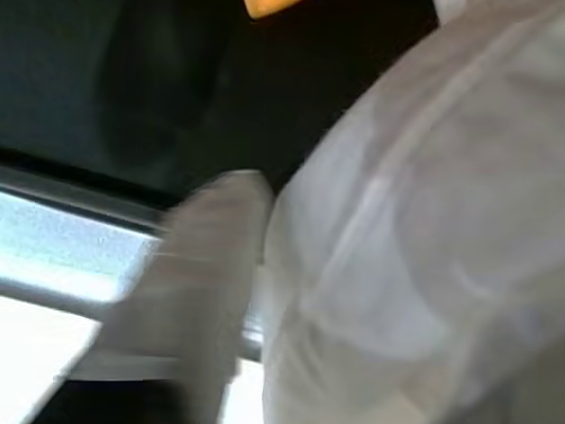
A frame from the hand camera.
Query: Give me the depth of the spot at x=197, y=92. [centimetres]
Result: 19.0 centimetres
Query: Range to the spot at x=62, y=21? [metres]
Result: 0.190 metres
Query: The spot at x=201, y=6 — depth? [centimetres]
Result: 19.0 centimetres
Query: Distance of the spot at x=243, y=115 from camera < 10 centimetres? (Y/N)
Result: N
